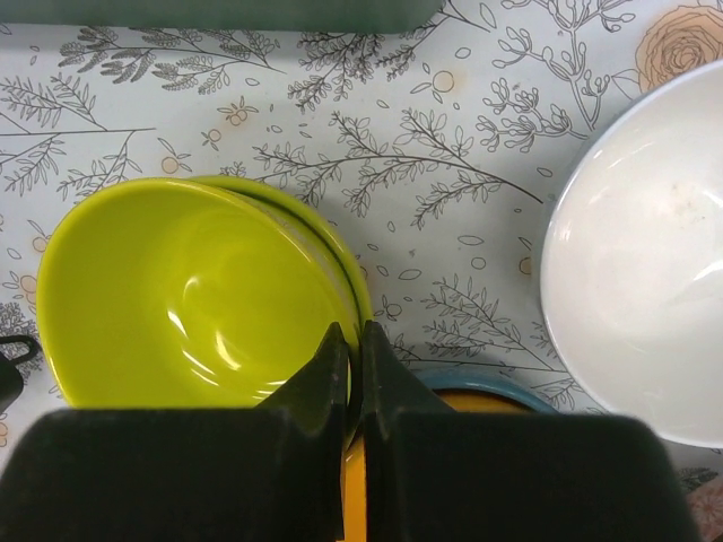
point [678, 16] depth value (centimeters):
17.4
estimated 3D distance, point [588, 291] to point [658, 138] (centimeters):
7.0
point [174, 176] z distance from camera (centimeters):
21.6
nearest pick (point [600, 507], point [434, 193]):
point [600, 507]
straight-line distance point [174, 176] to point [678, 16] (centimeters):
22.8
point [658, 138] distance from viewpoint (centimeters):
18.2
